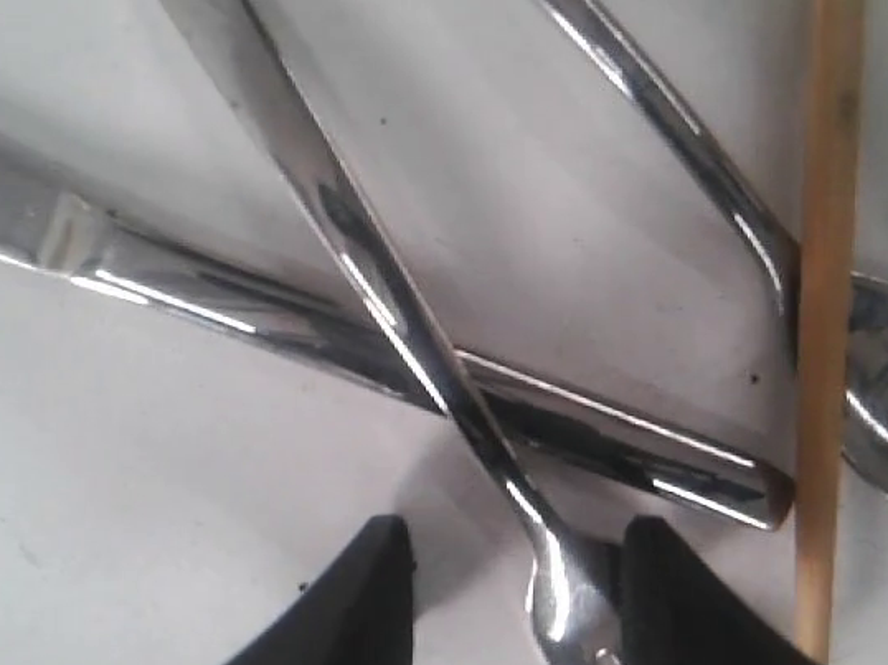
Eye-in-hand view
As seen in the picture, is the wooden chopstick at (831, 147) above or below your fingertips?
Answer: In the picture, the wooden chopstick at (831, 147) is above the fingertips.
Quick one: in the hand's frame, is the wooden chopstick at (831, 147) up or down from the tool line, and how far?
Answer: For the arm to point straight at the wooden chopstick at (831, 147), its up/down shift in gripper coordinates is 60 mm up.
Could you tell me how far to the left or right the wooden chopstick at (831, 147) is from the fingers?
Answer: Roughly 42 mm right for the wooden chopstick at (831, 147).
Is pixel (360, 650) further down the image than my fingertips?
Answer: Yes.
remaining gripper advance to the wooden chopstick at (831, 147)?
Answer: Estimated 12 mm.
